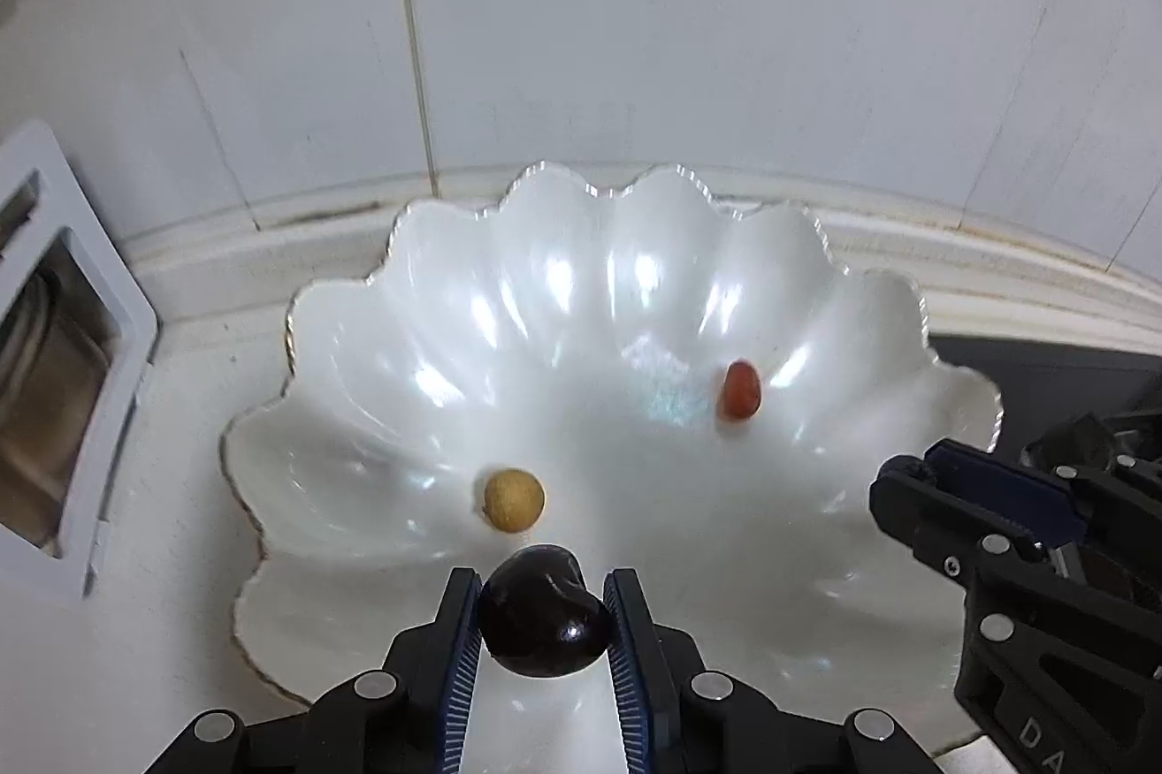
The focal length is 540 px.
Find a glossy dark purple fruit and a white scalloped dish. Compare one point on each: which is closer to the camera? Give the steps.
Glossy dark purple fruit: at (540, 620), depth ≈ 9.9 cm
White scalloped dish: at (560, 333), depth ≈ 24.4 cm
Depths: 9.9 < 24.4
Closer: glossy dark purple fruit
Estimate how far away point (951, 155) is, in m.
0.224
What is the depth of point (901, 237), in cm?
26.7
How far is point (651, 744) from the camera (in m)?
0.065
